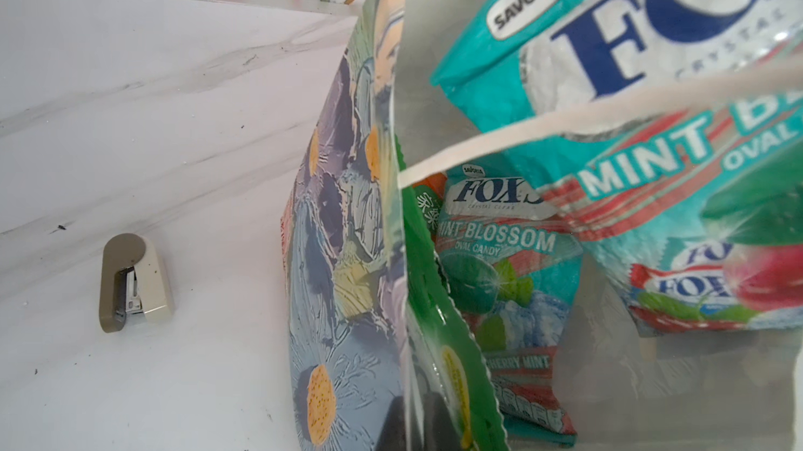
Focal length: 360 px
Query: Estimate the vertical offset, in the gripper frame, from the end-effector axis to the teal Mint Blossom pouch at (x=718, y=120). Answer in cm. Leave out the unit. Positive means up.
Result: 6.7
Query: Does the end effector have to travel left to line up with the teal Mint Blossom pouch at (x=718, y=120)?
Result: no
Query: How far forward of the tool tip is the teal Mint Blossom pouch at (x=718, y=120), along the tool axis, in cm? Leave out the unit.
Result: 2.2
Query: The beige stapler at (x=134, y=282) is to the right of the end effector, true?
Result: no
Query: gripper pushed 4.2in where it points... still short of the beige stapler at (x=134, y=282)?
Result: yes
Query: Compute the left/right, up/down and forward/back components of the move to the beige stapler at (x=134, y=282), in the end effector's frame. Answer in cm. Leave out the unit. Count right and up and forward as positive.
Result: -20.9, -7.9, 16.1
